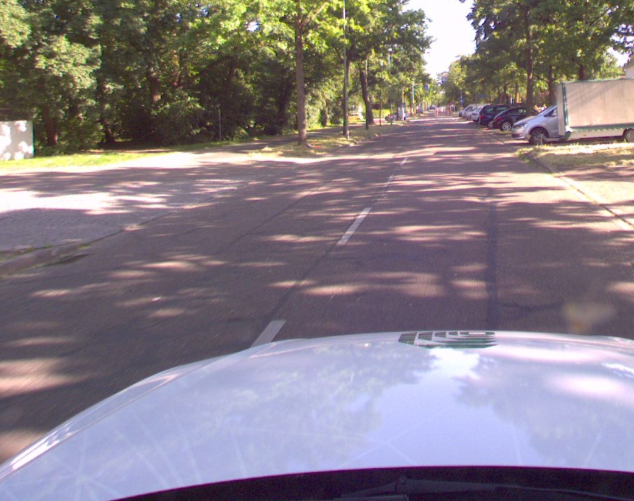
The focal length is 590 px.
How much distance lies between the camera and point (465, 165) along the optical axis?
50.8ft

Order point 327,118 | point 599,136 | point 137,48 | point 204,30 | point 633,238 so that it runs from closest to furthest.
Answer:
point 633,238, point 599,136, point 204,30, point 137,48, point 327,118

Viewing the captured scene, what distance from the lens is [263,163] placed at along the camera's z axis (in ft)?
69.2

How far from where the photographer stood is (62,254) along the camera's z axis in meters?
8.84

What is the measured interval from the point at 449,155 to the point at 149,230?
466 inches

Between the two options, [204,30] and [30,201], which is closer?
[30,201]

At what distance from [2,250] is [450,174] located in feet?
28.4

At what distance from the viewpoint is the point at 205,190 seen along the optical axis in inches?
580

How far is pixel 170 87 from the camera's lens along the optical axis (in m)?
37.6

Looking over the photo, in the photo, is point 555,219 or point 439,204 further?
point 439,204

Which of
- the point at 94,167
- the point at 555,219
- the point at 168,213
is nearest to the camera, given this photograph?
the point at 555,219

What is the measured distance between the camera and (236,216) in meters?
10.5

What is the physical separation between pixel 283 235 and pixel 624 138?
1479 centimetres

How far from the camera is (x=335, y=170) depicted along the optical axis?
17.4m

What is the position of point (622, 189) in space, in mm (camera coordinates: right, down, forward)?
(5554, -966, 9986)

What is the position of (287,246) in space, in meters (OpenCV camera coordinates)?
(-0.29, -0.06, 7.37)

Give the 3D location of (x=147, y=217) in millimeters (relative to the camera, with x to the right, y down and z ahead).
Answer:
(-2831, -639, 11263)

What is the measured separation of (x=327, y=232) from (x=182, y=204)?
5.35 metres

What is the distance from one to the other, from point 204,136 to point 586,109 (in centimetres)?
2538

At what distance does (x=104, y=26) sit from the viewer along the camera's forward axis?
25.3 m

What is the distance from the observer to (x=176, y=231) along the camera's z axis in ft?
31.3

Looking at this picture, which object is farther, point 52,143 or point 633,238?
point 52,143

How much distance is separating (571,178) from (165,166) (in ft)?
45.4
